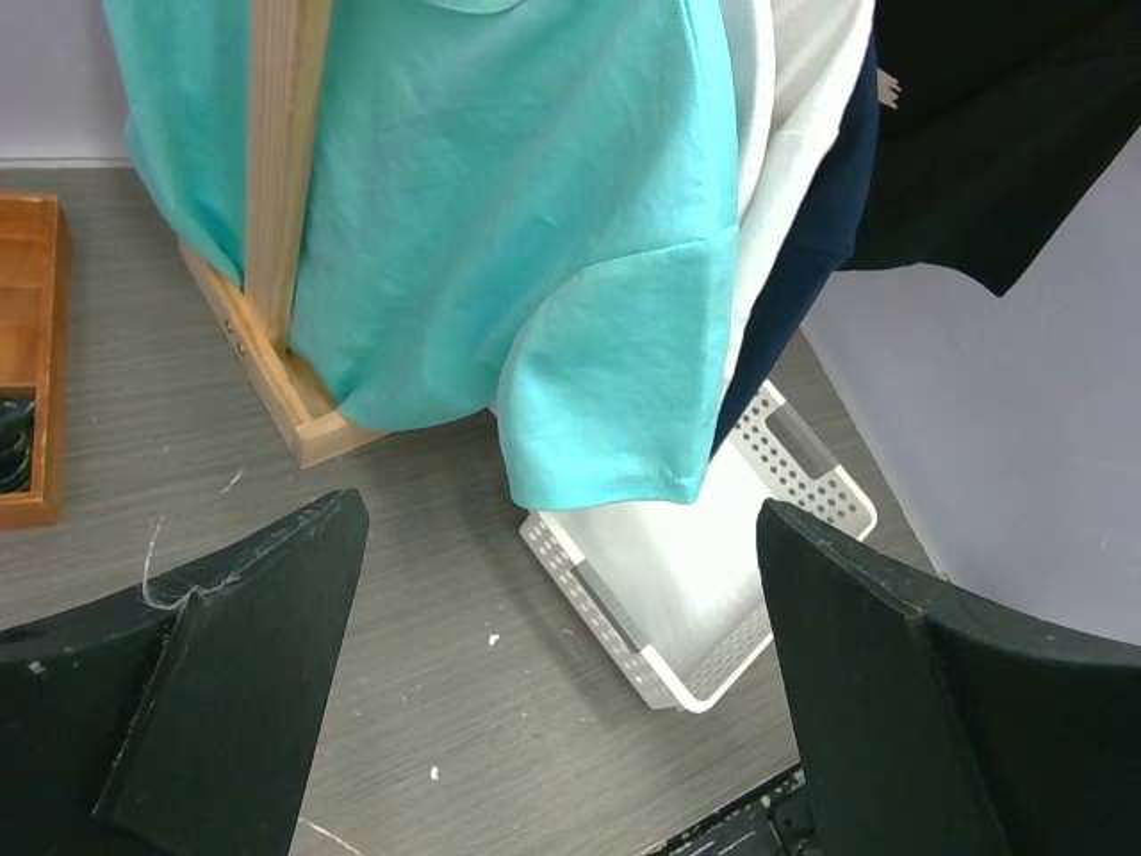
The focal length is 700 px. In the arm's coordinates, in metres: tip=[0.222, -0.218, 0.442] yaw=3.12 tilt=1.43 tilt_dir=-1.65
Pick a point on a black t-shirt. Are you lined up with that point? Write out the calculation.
Black t-shirt: pixel (1020, 90)
Going straight down, the gripper lands at: (349, 742)
Gap right in the image ~ 0.293 m
Gap up in the image ~ 0.327 m
Image right, in the arm's axes = (cos(yaw), sin(yaw)) = (cos(3.12), sin(3.12)) = (-1.000, 0.022)
Image up, in the arm's axes = (-sin(yaw), cos(yaw)) = (-0.022, -1.000)
Move = gap right * image right + gap up * image up = 0.293 * (-1.000, 0.022) + 0.327 * (-0.022, -1.000) = (-0.300, -0.321) m
Goal = tip + move = (0.222, -0.218) + (-0.300, -0.321) = (-0.078, -0.539) m
Length of the move = sqrt((-0.300)**2 + (-0.321)**2) = 0.439 m
Lined up (within 0.02 m)? 0.439 >= 0.02, so no
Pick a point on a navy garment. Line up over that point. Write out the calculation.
Navy garment: pixel (822, 236)
Going straight down, the gripper lands at: (349, 742)
Gap right in the image ~ 0.153 m
Gap up in the image ~ 0.192 m
Image right, in the arm's axes = (cos(yaw), sin(yaw)) = (cos(3.12), sin(3.12)) = (-1.000, 0.022)
Image up, in the arm's axes = (-sin(yaw), cos(yaw)) = (-0.022, -1.000)
Move = gap right * image right + gap up * image up = 0.153 * (-1.000, 0.022) + 0.192 * (-0.022, -1.000) = (-0.157, -0.189) m
Goal = tip + move = (0.222, -0.218) + (-0.157, -0.189) = (0.065, -0.407) m
Length of the move = sqrt((-0.157)**2 + (-0.189)**2) = 0.246 m
Lined up already (within 0.02 m)? 0.246 >= 0.02, so no
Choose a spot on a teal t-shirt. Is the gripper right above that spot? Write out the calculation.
Teal t-shirt: pixel (521, 241)
Going straight down, the gripper lands at: (349, 742)
Gap right in the image ~ 0.016 m
Gap up in the image ~ 0.186 m
Image right, in the arm's axes = (cos(yaw), sin(yaw)) = (cos(3.12), sin(3.12)) = (-1.000, 0.022)
Image up, in the arm's axes = (-sin(yaw), cos(yaw)) = (-0.022, -1.000)
Move = gap right * image right + gap up * image up = 0.016 * (-1.000, 0.022) + 0.186 * (-0.022, -1.000) = (-0.020, -0.186) m
Goal = tip + move = (0.222, -0.218) + (-0.020, -0.186) = (0.202, -0.404) m
Length of the move = sqrt((-0.020)**2 + (-0.186)**2) = 0.187 m
Lined up (within 0.02 m)? 0.187 >= 0.02, so no
